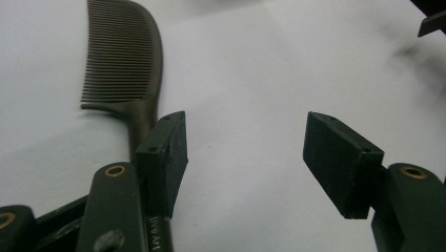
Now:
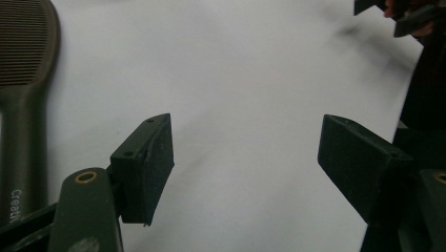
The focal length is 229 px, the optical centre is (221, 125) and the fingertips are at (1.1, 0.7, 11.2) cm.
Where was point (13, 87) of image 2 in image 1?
[134, 100]
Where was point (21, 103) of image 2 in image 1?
[142, 115]
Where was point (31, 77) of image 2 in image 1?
[145, 91]
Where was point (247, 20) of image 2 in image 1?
[312, 38]
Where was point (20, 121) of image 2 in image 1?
[143, 132]
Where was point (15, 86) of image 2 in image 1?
[135, 99]
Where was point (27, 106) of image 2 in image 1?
[146, 118]
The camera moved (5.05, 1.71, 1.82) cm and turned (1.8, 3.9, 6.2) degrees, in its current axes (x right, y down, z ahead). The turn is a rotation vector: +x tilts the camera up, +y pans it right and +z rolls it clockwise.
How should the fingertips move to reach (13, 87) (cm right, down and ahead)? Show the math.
Same point in image 1: (134, 100)
Lens distortion: small
Corrected for the turn = (134, 100) rotated by (-1.8, -3.9, -6.2) degrees = (114, 117)
Parallax in x = 114 − 13 = 101 px
Pixels from centre = 114 − 221 = -107 px
Depth = (focal length × move right − pixels from centre × move ahead) ÷ parallax = (229 × 5.05 − (-107) × 1.82) ÷ 101 = (1156.45 − (-194.74)) ÷ 101 = 1351.19 ÷ 101 = 13.4 cm
Right of the camera ≈ -12.4 cm
Down from the camera ≈ -2.3 cm
From the fingertips = (right, down, depth) − fingertips = (-12.4, -2.3, 13.4) − (1.1, 0.7, 11.2) = (-13.5, -3.0, 2.2) cm
Between the fingers? no
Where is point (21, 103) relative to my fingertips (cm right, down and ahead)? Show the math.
Same point in image 1: (142, 115)
Lens distortion: small
Corrected for the turn = (142, 115) rotated by (-1.8, -3.9, -6.2) degrees = (124, 132)
Parallax in x = 124 − 21 = 103 px
Pixels from centre = 124 − 221 = -97 px
Depth = (focal length × move right − pixels from centre × move ahead) ÷ parallax = (229 × 5.05 − (-97) × 1.82) ÷ 103 = (1156.45 − (-176.54)) ÷ 103 = 1332.99 ÷ 103 = 12.9 cm
Right of the camera ≈ -11.4 cm
Down from the camera ≈ -1.3 cm
From the fingertips = (right, down, depth) − fingertips = (-11.4, -1.3, 12.9) − (1.1, 0.7, 11.2) = (-12.5, -2.0, 1.7) cm
Between the fingers? no
